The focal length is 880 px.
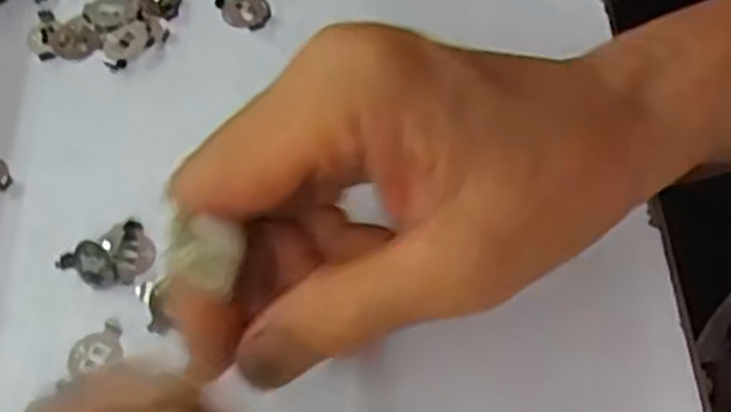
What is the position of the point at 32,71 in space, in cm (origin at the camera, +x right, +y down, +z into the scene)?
(-12.2, -5.0, 32.1)

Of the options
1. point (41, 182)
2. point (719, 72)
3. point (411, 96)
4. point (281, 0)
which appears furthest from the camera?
point (281, 0)

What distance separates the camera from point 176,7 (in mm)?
333

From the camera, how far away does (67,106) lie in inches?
12.30

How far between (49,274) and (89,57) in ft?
0.284

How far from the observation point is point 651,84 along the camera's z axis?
0.727ft

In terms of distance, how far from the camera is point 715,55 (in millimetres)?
227

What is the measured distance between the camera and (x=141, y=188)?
293mm

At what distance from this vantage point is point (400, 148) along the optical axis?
0.195 metres

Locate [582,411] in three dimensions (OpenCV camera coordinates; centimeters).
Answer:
(6.3, 6.0, 25.6)

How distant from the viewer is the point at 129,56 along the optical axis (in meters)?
0.321

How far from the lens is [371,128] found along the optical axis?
0.634 ft

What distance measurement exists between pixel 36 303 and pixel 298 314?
0.113 meters

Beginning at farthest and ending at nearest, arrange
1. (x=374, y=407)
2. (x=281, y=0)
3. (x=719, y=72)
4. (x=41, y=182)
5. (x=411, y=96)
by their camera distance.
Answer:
(x=281, y=0), (x=41, y=182), (x=374, y=407), (x=719, y=72), (x=411, y=96)

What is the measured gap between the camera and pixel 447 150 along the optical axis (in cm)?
19.5

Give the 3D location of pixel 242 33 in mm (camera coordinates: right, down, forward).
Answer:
(-46, -65, 328)

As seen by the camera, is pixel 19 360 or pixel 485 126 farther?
pixel 19 360

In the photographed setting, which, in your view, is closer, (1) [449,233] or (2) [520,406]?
(1) [449,233]

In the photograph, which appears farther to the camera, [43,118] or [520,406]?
[43,118]

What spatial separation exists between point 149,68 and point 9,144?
0.056 m

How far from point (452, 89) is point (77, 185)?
154mm

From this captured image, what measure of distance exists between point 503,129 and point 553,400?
0.098 metres

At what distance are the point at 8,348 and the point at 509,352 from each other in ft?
0.512
